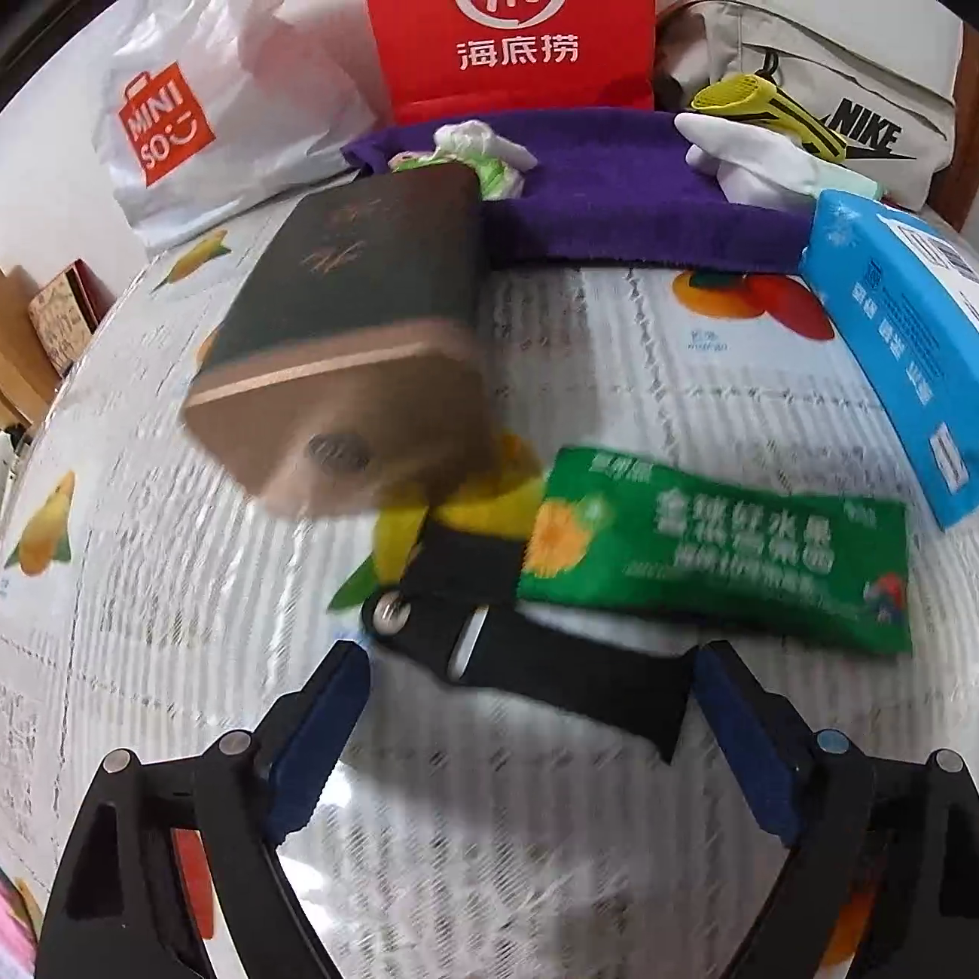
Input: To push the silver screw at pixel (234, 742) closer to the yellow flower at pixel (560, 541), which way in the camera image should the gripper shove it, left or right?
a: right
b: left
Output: a
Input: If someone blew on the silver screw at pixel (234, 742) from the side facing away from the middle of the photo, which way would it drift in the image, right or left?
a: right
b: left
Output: a
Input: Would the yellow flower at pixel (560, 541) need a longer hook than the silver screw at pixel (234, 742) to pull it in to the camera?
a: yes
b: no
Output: a
